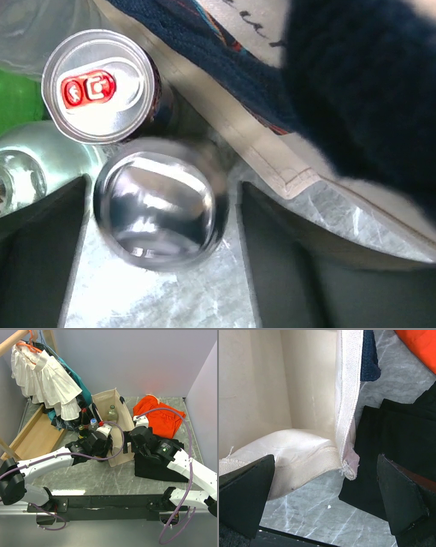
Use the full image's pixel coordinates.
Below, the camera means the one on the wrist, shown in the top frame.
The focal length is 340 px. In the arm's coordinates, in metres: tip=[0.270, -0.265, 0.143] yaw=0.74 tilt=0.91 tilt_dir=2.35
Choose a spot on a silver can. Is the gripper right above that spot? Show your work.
Silver can: pixel (154, 211)
Going straight down, the gripper lands at: (163, 186)
Gap right in the image: about -0.001 m
Gap up in the image: about -0.009 m
Image right, in the arm's axes = (cos(yaw), sin(yaw)) = (cos(0.74), sin(0.74)) = (0.738, 0.674)
Image up, in the arm's axes = (-sin(yaw), cos(yaw)) = (-0.674, 0.738)
Move = gap right * image right + gap up * image up = -0.001 * (0.738, 0.674) + (-0.009) * (-0.674, 0.738) = (0.005, -0.007) m
Goal = tip + move = (0.270, -0.265) + (0.005, -0.007) = (0.275, -0.272) m
Length of the move = sqrt(0.005^2 + (-0.007)^2) = 0.009 m
Lined up (within 0.02 m)? 0.009 < 0.02, so yes
